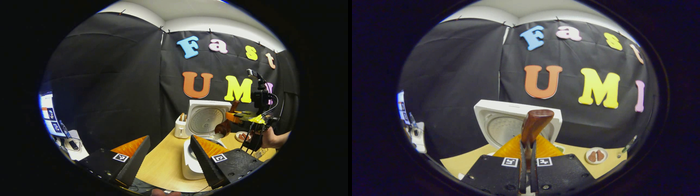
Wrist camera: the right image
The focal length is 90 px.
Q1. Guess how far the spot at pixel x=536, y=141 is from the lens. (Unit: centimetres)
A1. 10.8 centimetres.

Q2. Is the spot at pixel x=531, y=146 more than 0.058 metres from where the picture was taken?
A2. Yes.

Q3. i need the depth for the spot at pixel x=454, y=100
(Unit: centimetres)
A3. 56.6 centimetres.

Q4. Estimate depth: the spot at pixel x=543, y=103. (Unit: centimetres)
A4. 68.5 centimetres.

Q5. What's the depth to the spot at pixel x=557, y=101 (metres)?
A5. 0.633 metres.

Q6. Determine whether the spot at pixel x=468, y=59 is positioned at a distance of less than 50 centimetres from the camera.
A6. No.

